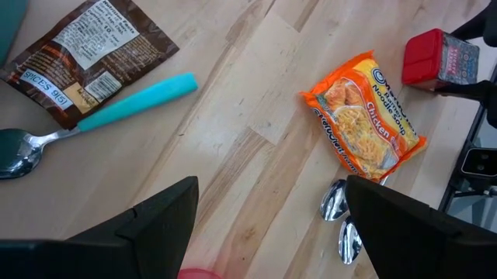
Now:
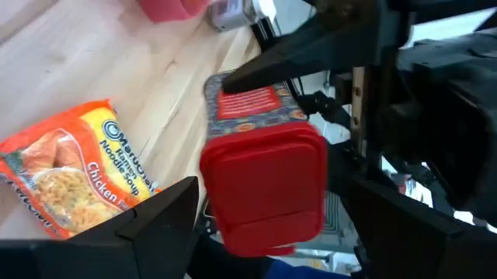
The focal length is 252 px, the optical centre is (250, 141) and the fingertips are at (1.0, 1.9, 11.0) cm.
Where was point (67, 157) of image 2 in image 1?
[353, 97]
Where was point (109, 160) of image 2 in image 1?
[381, 101]
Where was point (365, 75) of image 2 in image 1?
out of view
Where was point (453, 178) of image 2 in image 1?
out of view
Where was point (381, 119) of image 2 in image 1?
out of view
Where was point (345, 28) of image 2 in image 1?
out of view
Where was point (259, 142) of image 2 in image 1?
out of view
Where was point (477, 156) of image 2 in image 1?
out of view
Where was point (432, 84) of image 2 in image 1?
out of view
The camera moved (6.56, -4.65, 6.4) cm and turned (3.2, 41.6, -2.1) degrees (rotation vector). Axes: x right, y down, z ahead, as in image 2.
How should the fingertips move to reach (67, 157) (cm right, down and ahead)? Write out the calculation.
In image 1: (353, 97)
Lens distortion: small
Corrected for the turn = (353, 97) rotated by (-3.2, -41.6, 2.1) degrees = (163, 113)
Shift in x = 163 − 67 = 96 px
Pixels from centre = 163 − 250 = -87 px
Depth = (focal length × move right − pixels from centre × move ahead) ÷ shift = (252 × 6.56 − (-87) × 6.4) ÷ 96 = (1653.12 − (-556.8)) ÷ 96 = 2209.92 ÷ 96 = 23.0 cm
Right of the camera ≈ -16.9 cm
Down from the camera ≈ 1.5 cm
Offset = (right, down, depth) − fingertips = (-16.9, 1.5, 23.0) − (1.0, 1.9, 11.0) = (-17.9, -0.4, 12.0) cm
Between the fingers? no
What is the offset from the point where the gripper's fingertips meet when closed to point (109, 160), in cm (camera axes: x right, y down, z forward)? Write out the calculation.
In image 1: (381, 101)
Lens distortion: small
Corrected for the turn = (381, 101) rotated by (-3.2, -41.6, 2.1) degrees = (187, 120)
Shift in x = 187 − 109 = 78 px
Pixels from centre = 187 − 250 = -63 px
Depth = (focal length × move right − pixels from centre × move ahead) ÷ shift = (252 × 6.56 − (-63) × 6.4) ÷ 78 = (1653.12 − (-403.2)) ÷ 78 = 2056.32 ÷ 78 = 26.4 cm
Right of the camera = (x − centre x) × depth ÷ focal length = (109 − 250) × 26.4 ÷ 252 = -14.8 cm
Down from the camera = (y − centre y) × depth ÷ focal length = (160 − 141) × 26.4 ÷ 252 = 2.0 cm
Offset = (right, down, depth) − fingertips = (-14.8, 2.0, 26.4) − (1.0, 1.9, 11.0) = (-15.8, 0.1, 15.4) cm
Between the fingers? no
